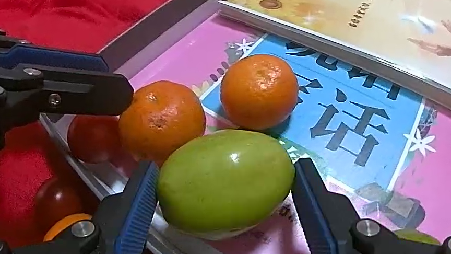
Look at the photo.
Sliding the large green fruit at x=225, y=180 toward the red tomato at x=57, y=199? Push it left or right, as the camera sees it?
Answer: left
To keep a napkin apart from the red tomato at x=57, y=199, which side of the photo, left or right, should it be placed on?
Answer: right
